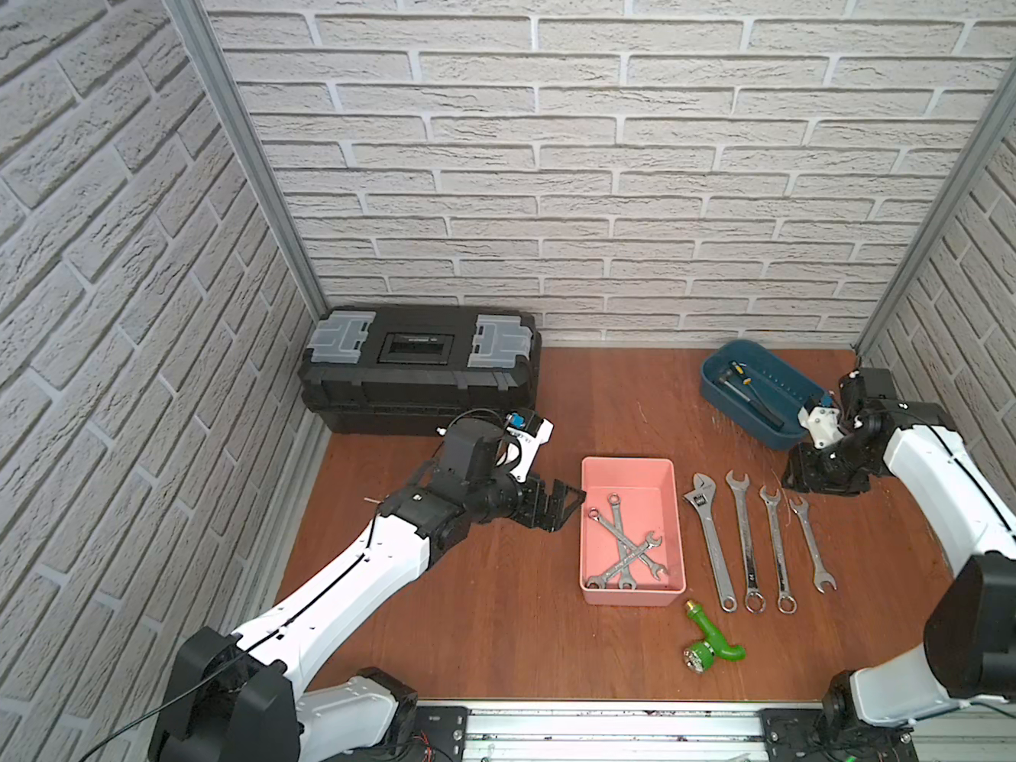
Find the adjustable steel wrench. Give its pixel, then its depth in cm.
(700, 497), 98.3 cm
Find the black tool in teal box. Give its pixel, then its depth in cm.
(735, 374), 117.0 cm
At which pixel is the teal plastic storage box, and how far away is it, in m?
(745, 382), 1.155 m
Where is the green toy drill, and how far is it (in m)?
(700, 656), 0.794 m
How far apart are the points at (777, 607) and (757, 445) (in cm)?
31.5
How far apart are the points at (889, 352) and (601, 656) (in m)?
0.880
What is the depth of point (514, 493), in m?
0.708
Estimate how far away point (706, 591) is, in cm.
88.8
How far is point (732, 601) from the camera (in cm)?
87.5
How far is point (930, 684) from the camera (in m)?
0.521
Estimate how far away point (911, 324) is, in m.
1.097
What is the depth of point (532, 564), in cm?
91.7
